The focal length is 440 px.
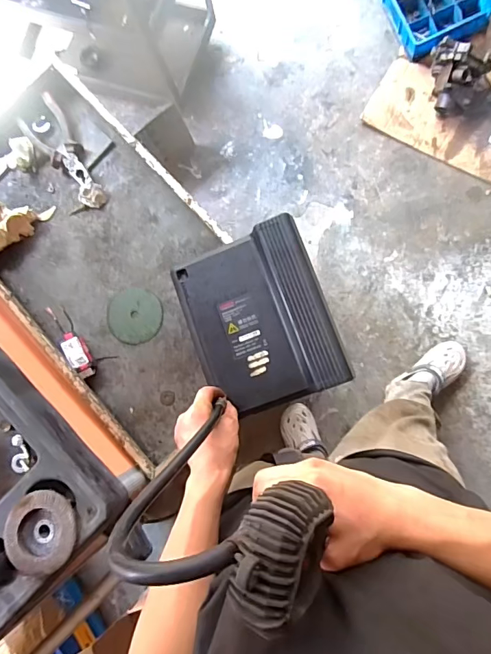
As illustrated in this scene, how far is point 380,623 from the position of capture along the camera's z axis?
26.4 cm

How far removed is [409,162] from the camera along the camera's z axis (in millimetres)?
1304

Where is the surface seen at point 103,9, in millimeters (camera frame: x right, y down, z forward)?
(-345, -771, 1063)

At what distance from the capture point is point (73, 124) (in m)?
0.73

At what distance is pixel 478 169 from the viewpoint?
1282 millimetres

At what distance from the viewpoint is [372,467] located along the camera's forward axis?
22.11 inches

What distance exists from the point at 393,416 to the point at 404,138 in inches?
34.95

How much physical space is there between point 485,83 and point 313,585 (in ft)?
4.65

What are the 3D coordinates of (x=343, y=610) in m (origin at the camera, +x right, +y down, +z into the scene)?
(0.064, 0.185, 0.286)

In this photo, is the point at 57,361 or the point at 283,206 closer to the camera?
the point at 57,361

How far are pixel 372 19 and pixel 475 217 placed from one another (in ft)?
2.15

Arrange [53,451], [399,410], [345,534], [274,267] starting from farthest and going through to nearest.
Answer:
[399,410] > [274,267] > [53,451] > [345,534]

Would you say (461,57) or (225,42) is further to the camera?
(225,42)

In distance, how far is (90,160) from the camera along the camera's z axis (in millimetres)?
728

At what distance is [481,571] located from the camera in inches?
12.99

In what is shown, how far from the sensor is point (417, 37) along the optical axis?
4.102 ft

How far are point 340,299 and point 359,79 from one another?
2.165ft

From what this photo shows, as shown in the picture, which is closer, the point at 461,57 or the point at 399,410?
the point at 399,410

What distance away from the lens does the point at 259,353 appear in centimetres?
63.2

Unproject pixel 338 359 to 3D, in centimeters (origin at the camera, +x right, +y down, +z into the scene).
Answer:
(12.6, 4.4, 59.6)

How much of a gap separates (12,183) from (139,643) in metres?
0.69

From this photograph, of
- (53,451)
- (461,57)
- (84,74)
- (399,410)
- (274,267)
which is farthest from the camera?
(84,74)

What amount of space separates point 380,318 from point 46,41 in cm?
127.1
